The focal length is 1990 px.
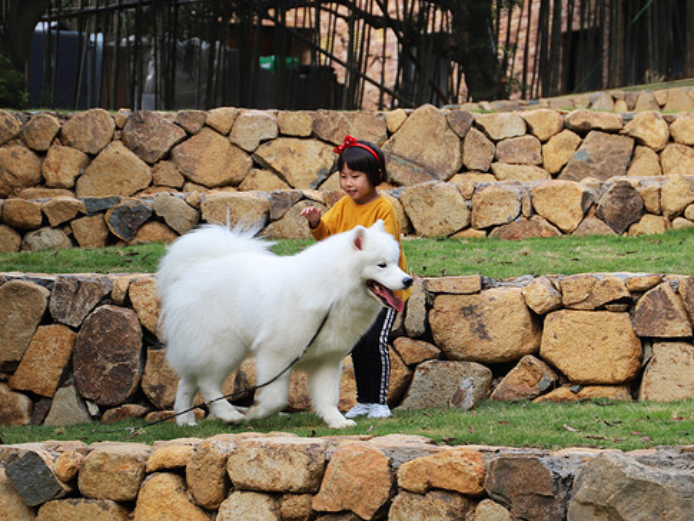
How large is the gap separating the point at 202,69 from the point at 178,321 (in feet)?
56.3

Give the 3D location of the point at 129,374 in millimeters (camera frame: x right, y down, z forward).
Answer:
(-1560, 816, 14267)

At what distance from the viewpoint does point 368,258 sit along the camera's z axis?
432 inches

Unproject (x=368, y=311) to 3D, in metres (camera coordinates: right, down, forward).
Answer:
(0.12, 0.29, 11.44)

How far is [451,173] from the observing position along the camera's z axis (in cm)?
2234

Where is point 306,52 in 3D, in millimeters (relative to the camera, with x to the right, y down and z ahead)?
(-634, -3295, 31436)

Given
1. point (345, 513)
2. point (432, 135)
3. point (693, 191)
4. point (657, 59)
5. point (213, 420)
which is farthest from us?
point (657, 59)

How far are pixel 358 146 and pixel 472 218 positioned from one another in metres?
7.24

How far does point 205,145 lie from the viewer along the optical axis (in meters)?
22.6

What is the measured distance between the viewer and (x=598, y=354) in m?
13.3

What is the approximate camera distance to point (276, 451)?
9792mm

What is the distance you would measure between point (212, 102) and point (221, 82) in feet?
4.22

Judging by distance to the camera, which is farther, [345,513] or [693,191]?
[693,191]

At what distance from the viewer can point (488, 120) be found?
22851 mm

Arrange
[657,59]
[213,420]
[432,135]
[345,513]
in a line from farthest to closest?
[657,59], [432,135], [213,420], [345,513]

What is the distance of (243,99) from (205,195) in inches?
321

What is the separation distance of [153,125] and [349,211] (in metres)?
10.0

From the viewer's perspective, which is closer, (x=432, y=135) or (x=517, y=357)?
(x=517, y=357)

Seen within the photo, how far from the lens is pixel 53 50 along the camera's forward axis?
28807 millimetres

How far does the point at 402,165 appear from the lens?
22317 mm

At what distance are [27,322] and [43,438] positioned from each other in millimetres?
2266

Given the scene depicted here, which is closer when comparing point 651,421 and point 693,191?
point 651,421

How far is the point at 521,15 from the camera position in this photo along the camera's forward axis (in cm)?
2799
